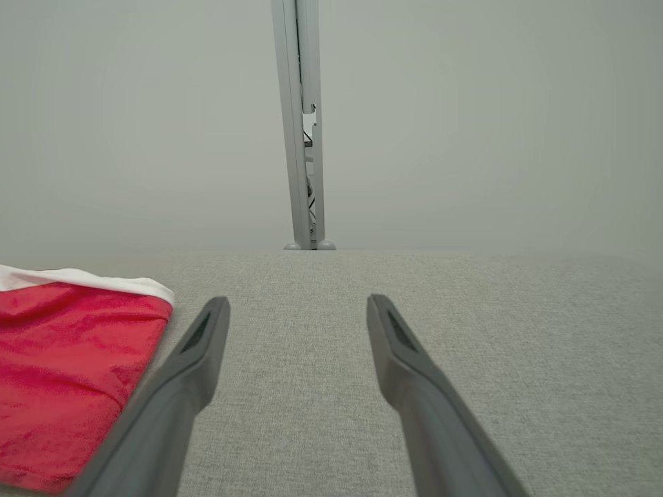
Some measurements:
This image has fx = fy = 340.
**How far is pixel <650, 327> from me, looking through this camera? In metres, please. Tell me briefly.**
In this image, the depth of pixel <650, 327> is roughly 0.291 metres.

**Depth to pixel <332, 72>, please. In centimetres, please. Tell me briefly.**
Seen from the camera, pixel <332, 72> lies at a depth of 59.4 centimetres.

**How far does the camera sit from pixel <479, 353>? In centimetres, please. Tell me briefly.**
Along the camera's viewing axis, pixel <479, 353> is 25.7 centimetres out.

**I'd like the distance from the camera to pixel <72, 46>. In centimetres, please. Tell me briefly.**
From where the picture was taken, pixel <72, 46> is about 56.0 centimetres away.

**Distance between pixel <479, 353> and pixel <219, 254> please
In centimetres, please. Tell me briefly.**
Going straight from pixel <479, 353> to pixel <219, 254> covers 30.2 centimetres.

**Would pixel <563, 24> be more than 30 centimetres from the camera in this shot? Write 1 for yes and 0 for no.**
1

